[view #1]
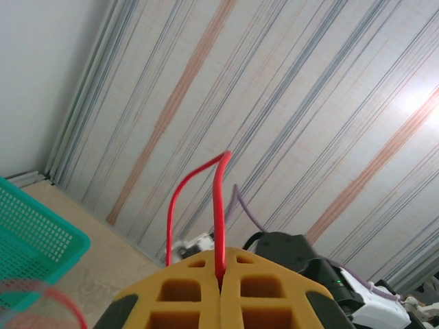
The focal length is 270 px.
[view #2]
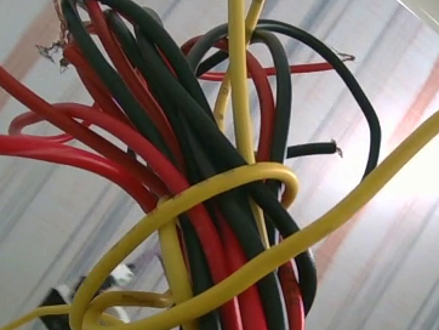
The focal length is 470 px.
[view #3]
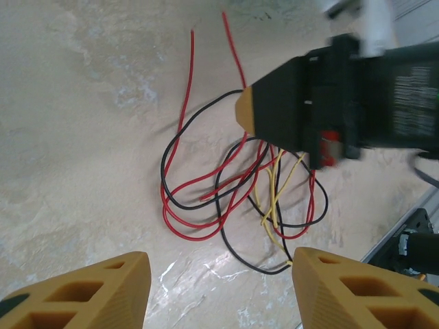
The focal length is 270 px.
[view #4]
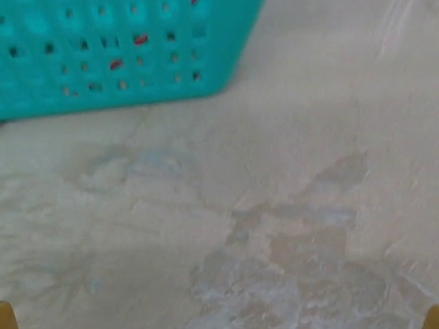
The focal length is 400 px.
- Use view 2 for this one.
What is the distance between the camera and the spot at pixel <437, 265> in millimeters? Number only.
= 771
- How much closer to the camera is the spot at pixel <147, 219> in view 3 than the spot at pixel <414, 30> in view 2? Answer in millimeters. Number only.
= 539
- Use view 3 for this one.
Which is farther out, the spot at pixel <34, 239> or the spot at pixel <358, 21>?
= spot at pixel <358, 21>
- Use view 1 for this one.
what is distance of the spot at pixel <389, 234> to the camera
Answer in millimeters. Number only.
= 693
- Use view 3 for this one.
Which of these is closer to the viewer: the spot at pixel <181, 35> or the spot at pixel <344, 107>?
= spot at pixel <344, 107>
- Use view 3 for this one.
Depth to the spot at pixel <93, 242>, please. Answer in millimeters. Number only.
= 218
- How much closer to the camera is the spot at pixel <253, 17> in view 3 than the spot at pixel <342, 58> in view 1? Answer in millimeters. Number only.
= 273
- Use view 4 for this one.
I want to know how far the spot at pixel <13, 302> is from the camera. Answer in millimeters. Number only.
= 133
